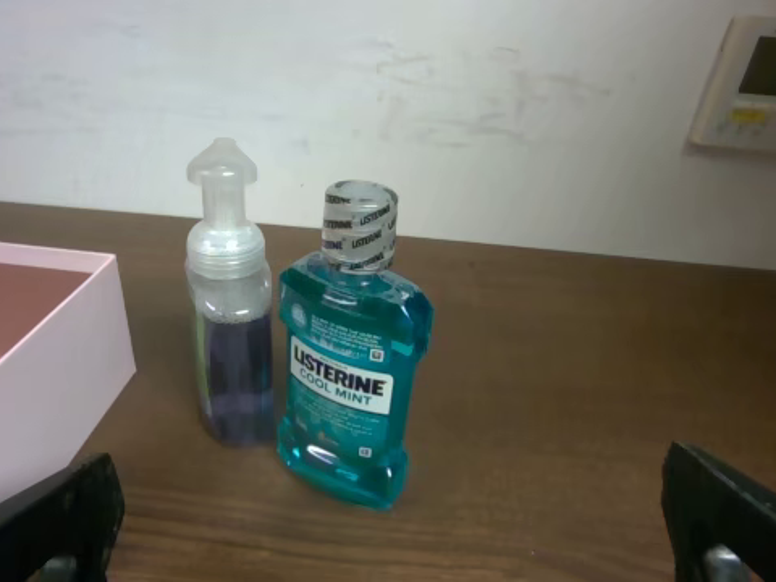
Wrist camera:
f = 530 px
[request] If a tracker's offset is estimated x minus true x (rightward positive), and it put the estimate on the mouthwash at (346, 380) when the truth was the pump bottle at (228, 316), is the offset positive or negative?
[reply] Positive
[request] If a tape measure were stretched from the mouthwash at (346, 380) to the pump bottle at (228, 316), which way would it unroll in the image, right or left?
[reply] Left
